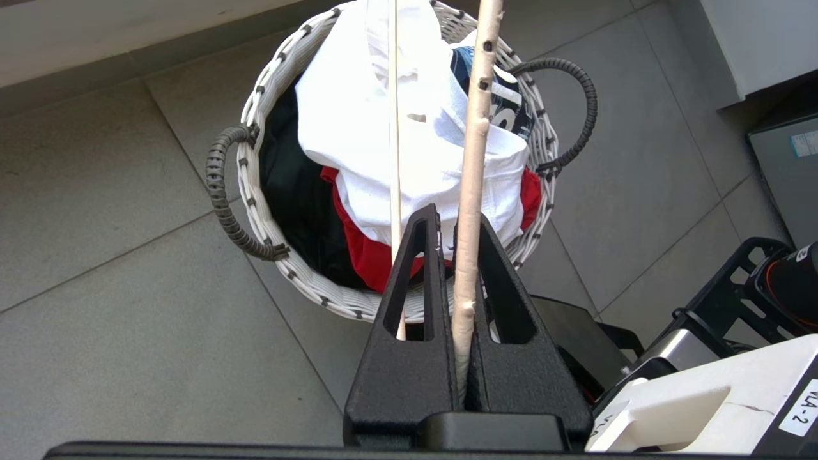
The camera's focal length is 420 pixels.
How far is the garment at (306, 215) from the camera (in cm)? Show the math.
Real span ≈ 19.0 cm
Edge pixels: (269, 114), (331, 280)
Span in pixels = √((331 − 269)² + (280 − 114)²) = 177 px
Distance from the camera = focal length × real span ÷ span in pixels = 420 × 19.0 ÷ 177 = 45.1 cm
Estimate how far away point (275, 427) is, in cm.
68.4
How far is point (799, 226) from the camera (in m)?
1.24
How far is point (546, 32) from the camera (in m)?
0.98
